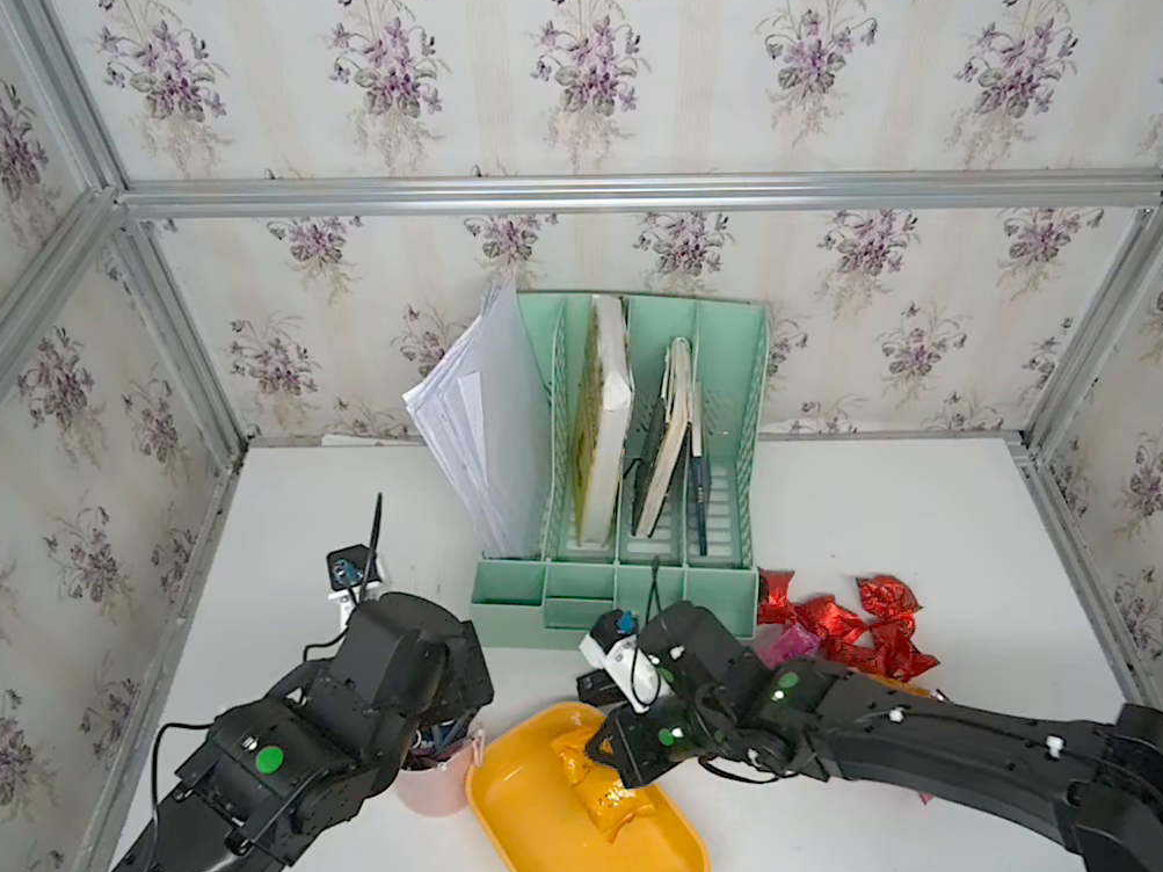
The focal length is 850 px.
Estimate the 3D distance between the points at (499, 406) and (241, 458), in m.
0.50
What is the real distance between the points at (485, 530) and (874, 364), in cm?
60.7
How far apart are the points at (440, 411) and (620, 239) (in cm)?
35.0
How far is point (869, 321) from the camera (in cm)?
114.2
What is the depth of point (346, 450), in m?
1.24
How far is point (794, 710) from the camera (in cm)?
60.8
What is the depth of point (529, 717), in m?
0.89
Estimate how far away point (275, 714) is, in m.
0.49
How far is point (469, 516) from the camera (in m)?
0.96
